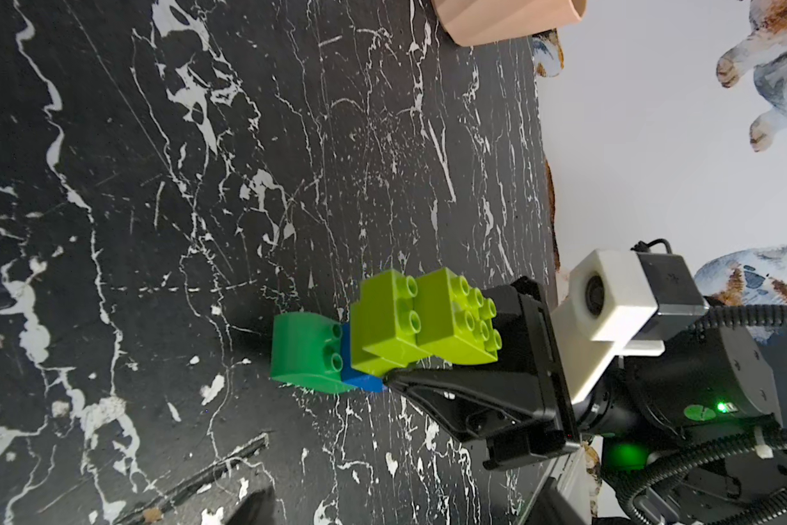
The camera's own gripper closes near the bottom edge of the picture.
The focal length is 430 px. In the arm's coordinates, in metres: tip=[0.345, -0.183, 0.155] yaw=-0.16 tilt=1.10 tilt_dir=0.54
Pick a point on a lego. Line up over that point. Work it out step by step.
Lego: pixel (452, 307)
Spot straight below the gripper: (112, 436)
Gap right in the image ≈ 0.093 m
Gap up in the image ≈ 0.049 m
Image right, in the arm's axes = (cos(yaw), sin(yaw)) = (cos(-0.16), sin(-0.16)) = (0.987, -0.159)
Image up, in the arm's axes = (-sin(yaw), cos(yaw)) = (0.159, 0.987)
Move = gap right · image right + gap up · image up = 0.093 · (0.987, -0.159) + 0.049 · (0.159, 0.987) = (0.100, 0.034) m
Target = tip + move = (0.345, -0.183) + (0.100, 0.034) = (0.445, -0.149) m
Length of the move = √(0.100² + 0.034²) = 0.106 m
Lined up before moving (within 0.02 m)? 0.106 ≥ 0.02, so no
